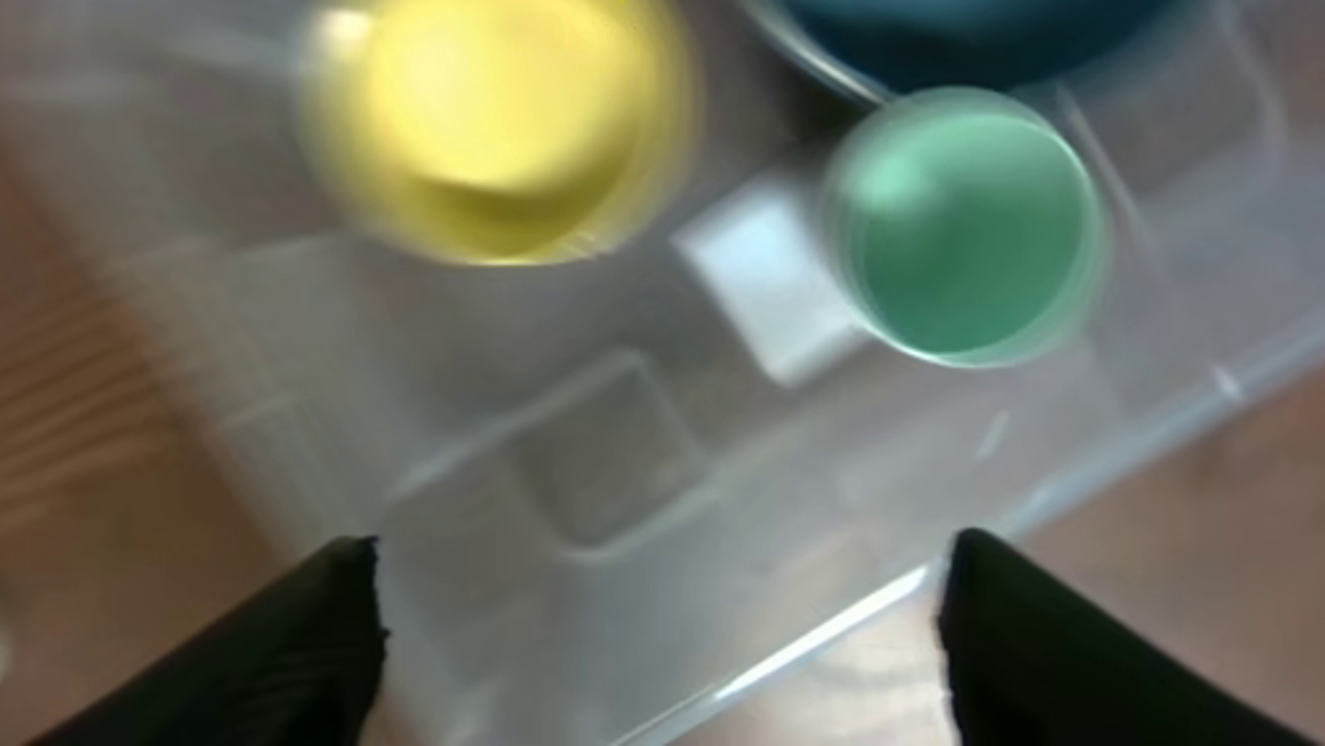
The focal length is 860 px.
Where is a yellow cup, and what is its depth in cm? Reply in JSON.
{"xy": [498, 119], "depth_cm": 32.4}
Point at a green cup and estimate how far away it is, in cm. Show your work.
Location: (966, 232)
Endpoints: (899, 100), (1029, 358)
Apparent size = sqrt((1029 - 899)^2 + (358 - 100)^2) = 289 px
Real size ≈ 9.1 cm
Distance from the camera = focal length * real size / apparent size = 860 * 9.1 / 289 = 27.1 cm
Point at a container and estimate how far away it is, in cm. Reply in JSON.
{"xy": [650, 510], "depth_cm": 37.0}
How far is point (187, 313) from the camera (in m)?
0.38
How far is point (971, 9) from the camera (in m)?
0.32
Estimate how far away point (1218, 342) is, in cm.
35.9
